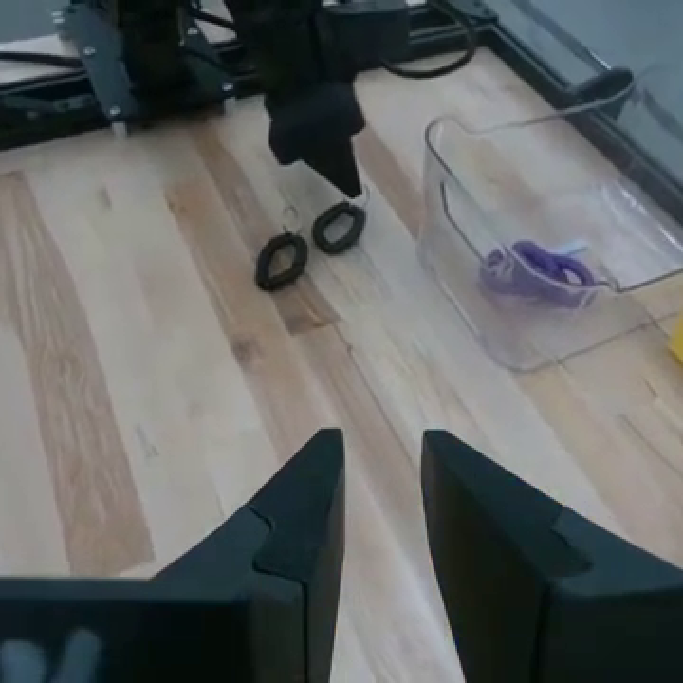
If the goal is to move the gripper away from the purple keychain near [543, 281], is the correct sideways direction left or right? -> Left.
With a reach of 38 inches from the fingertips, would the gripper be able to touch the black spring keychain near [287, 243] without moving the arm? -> Yes.
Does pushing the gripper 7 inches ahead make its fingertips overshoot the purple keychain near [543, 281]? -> No.
